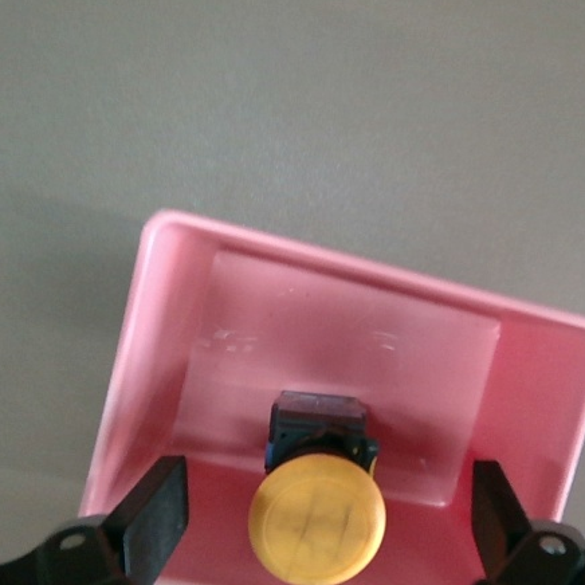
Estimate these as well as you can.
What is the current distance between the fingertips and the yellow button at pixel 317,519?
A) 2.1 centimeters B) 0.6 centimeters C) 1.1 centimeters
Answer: A
